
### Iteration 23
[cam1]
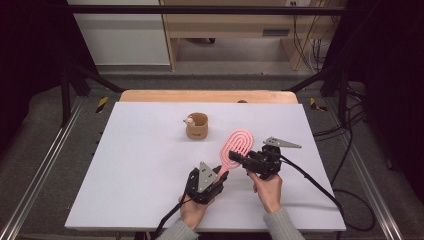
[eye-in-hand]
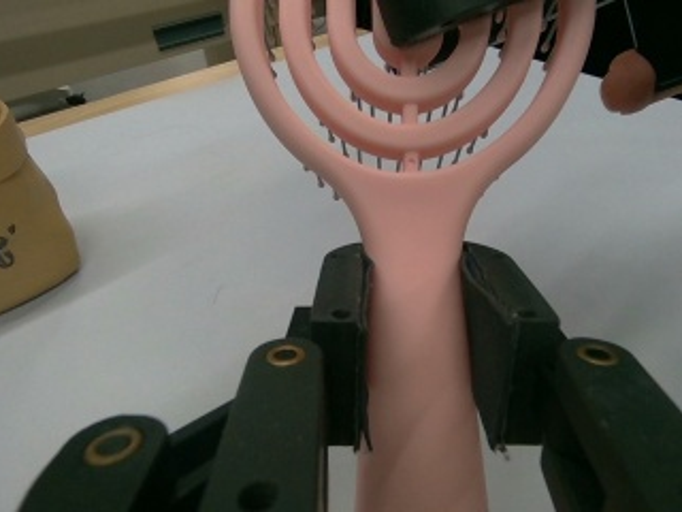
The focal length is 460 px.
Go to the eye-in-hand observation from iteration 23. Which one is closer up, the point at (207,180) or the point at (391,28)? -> The point at (391,28).

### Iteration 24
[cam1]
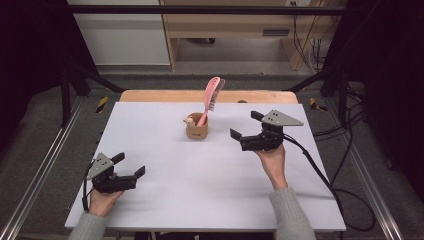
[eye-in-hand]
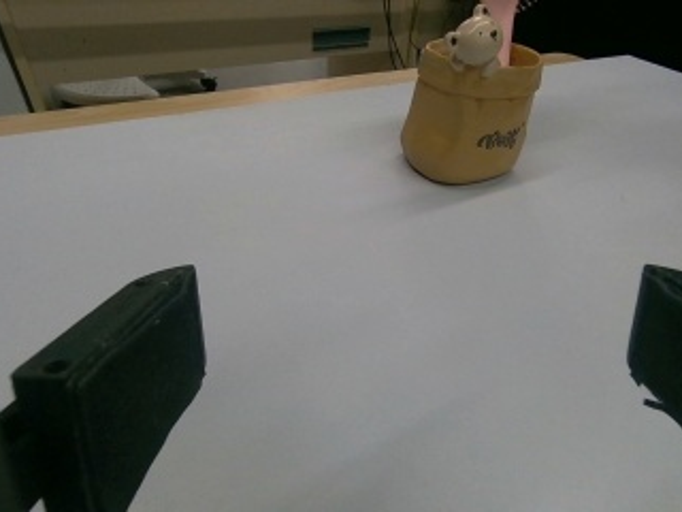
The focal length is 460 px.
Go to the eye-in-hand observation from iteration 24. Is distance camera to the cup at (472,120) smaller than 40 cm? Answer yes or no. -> Yes.
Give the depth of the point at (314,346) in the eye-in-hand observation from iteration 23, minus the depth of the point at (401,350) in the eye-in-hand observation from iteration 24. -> -12.6 cm.
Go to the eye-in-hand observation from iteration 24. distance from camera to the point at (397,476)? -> 15.4 cm.
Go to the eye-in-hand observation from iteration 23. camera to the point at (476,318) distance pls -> 8.2 cm.
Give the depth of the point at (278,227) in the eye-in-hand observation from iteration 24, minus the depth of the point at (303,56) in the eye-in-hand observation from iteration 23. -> 17.9 cm.
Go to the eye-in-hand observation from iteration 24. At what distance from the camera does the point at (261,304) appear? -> 21.6 cm.
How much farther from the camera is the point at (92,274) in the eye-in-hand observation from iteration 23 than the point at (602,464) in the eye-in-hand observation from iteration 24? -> 8.1 cm.
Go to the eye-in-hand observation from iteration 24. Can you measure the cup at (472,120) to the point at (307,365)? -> 18.2 cm.
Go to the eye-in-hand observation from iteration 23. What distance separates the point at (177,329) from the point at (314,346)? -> 15.3 cm.
